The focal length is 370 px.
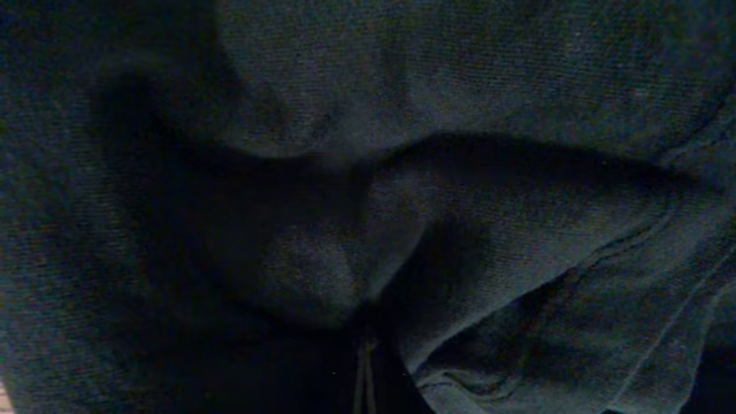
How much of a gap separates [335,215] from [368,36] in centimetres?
3.7

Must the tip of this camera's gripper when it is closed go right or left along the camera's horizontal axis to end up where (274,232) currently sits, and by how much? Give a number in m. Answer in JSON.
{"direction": "left", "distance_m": 0.020}

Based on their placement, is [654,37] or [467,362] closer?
[654,37]

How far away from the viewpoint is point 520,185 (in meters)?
0.079

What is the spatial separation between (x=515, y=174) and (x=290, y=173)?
0.158 feet

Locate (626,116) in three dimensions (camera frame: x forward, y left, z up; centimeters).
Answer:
(7.3, -5.1, 1.8)

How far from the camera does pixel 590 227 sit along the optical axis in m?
0.081

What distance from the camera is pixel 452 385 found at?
0.323ft

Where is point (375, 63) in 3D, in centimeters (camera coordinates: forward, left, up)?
(6.8, -0.1, 2.6)

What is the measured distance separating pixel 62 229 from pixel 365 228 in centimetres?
5.9

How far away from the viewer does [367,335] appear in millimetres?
83

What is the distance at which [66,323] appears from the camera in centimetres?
7.4

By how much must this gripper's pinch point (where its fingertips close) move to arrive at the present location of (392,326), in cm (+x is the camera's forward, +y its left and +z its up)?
(-0.3, -0.7, 0.5)

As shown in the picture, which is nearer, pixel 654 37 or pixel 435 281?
pixel 654 37

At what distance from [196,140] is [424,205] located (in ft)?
0.164

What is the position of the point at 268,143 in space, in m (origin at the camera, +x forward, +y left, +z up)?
(0.077, 0.021, 0.013)

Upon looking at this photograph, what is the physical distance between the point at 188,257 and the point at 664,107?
4.05 inches

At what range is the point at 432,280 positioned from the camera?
0.284 feet

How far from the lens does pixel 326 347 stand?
9.3 centimetres

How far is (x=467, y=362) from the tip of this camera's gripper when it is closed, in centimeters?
2.7

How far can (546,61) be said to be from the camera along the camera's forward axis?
0.067 meters

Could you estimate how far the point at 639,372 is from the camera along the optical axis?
97mm

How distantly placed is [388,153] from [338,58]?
0.022 metres

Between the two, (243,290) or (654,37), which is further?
(243,290)
